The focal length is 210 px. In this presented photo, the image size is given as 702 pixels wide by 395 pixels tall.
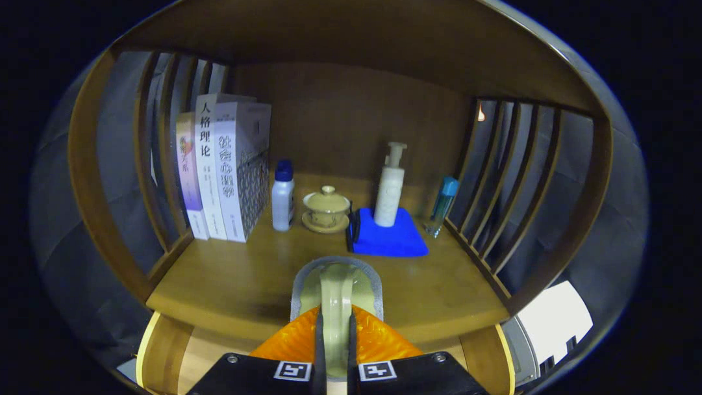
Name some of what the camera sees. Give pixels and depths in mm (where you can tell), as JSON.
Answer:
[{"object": "lidded tea bowl", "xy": [325, 208], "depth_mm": 352}, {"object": "drawer", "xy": [158, 358]}, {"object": "folded blue cloth", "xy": [388, 238], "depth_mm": 362}, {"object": "pale ceramic cup", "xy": [336, 293]}, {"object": "slim blue-capped bottle", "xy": [442, 203], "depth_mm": 405}, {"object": "pump bottle", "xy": [391, 187], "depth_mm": 385}]

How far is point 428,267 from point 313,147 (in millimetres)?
341

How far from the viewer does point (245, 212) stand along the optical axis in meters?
0.32

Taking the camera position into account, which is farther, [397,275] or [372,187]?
[372,187]

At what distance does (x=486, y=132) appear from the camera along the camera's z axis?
38.1cm

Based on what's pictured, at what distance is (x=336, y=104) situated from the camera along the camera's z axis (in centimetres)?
38.6

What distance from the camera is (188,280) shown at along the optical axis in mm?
208

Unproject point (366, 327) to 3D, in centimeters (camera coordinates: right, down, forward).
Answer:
(1.0, 8.4, 10.0)

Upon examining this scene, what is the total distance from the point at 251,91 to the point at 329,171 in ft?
0.86

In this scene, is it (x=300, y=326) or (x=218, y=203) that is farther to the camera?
(x=218, y=203)

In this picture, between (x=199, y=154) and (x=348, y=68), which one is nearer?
(x=199, y=154)

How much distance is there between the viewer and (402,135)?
0.43 metres

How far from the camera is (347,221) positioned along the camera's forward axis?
39.2cm

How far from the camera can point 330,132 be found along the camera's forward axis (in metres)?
0.41

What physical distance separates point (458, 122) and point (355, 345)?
508mm

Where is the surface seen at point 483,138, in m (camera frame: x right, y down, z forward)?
(0.295, -0.157, 0.392)

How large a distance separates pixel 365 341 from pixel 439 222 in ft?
1.24

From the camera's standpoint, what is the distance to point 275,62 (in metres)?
0.32
